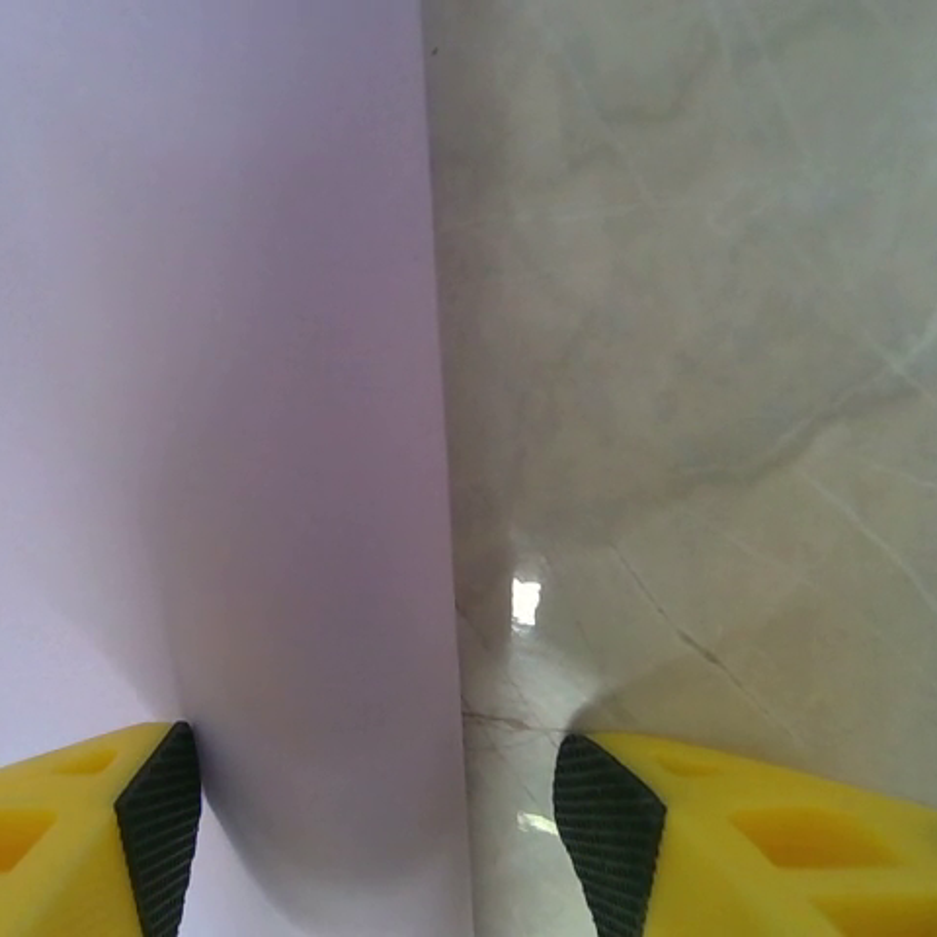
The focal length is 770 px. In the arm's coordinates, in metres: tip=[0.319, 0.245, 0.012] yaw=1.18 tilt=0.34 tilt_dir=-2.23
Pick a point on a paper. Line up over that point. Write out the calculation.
Paper: at (153, 391)
Spot straight below the gripper: (397, 744)
Gap right in the image ≈ -0.029 m
Gap up in the image ≈ 0.044 m
Image right, in the arm's axes = (cos(yaw), sin(yaw)) = (cos(1.18), sin(1.18)) = (0.381, 0.925)
Image up, in the arm's axes = (-sin(yaw), cos(yaw)) = (-0.925, 0.381)
Move = gap right × image right + gap up × image up = -0.029 × (0.381, 0.925) + 0.044 × (-0.925, 0.381) = (-0.052, -0.010) m
Target = tip + move = (0.319, 0.245) + (-0.052, -0.010) = (0.267, 0.235) m
Distance to move = √((-0.052)² + (-0.010)²) = 0.053 m
Already lined up (within 0.02 m)? 0.053 ≥ 0.02, so no
